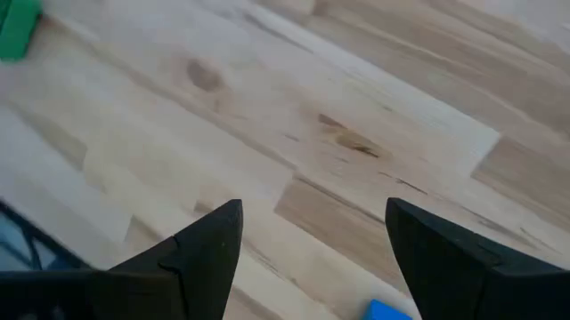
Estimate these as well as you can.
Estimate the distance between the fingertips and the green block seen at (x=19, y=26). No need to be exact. 319 mm
